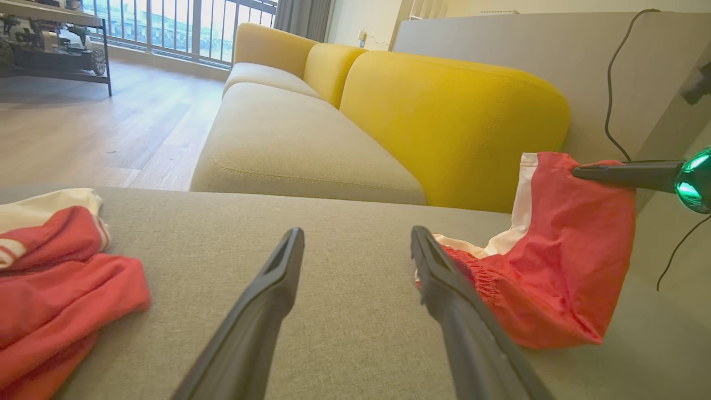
Where along the depth axis is the yellow sofa at (444,110), counting from the camera? It may not be in the frame, in which case answer NOT_FOUND. 0.77m
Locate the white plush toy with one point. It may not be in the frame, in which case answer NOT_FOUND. NOT_FOUND
